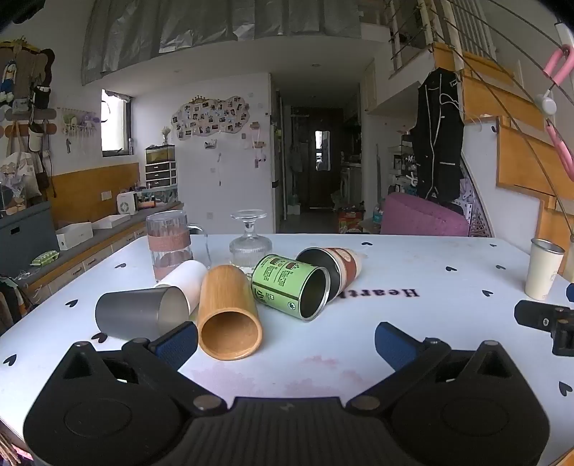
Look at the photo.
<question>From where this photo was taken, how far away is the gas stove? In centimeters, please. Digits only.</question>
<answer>not in the image</answer>
<question>Check if the pink chair is closer to camera than the surface at (341, 96). Answer yes or no.</question>
<answer>yes</answer>
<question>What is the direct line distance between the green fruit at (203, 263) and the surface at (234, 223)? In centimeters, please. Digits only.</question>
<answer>not in this picture</answer>
<question>Locate the green cup with one point.</question>
<answer>(291, 285)</answer>
<question>Say the depth of the white cup at (186, 278). In centimeters, please. Digits only.</question>
<answer>33.0</answer>
<question>Which is nearest the camera out of the surface at (288, 347) and the surface at (268, 282)?</question>
<answer>surface at (288, 347)</answer>
